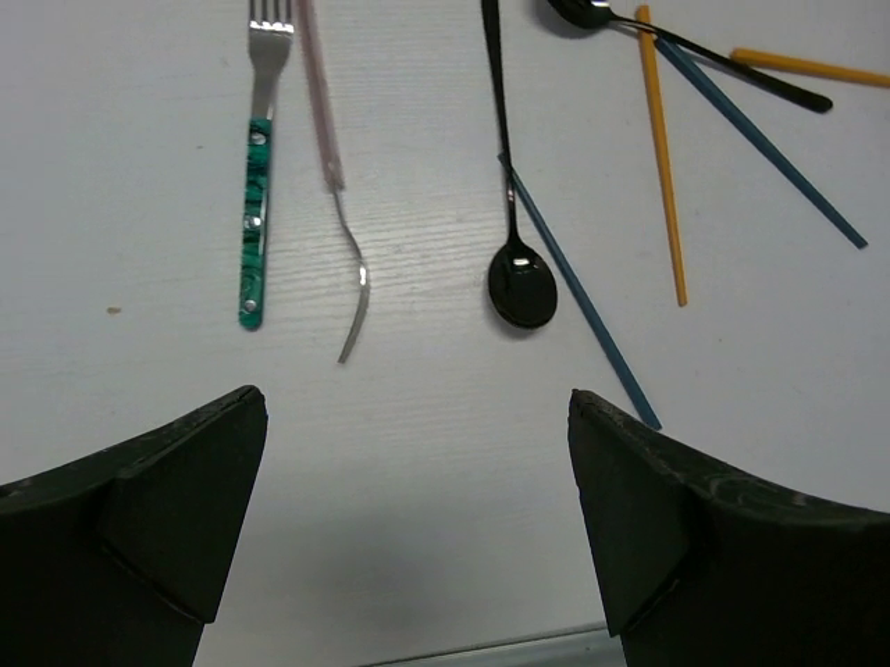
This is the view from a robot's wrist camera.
measured fingertip distance to the teal-handled fork at (255, 223) (inches): 7.5
the pink-handled utensil at (335, 188) distance to camera (inches): 12.1
gripper approach distance the black spoon at (520, 285) (inches): 5.2
